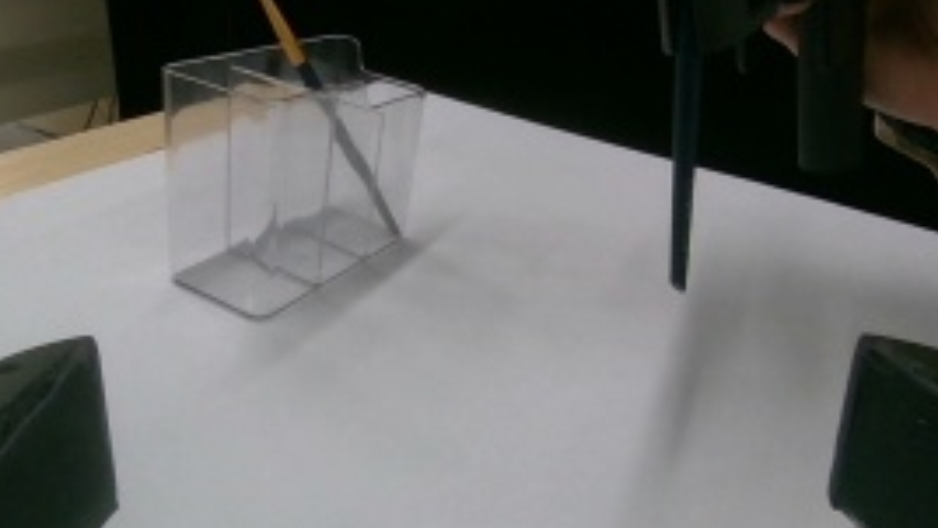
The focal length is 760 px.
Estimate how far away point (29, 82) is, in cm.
161.6
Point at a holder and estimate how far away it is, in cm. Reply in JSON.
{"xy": [292, 187], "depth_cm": 32.0}
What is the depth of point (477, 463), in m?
0.279
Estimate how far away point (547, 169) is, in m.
0.557
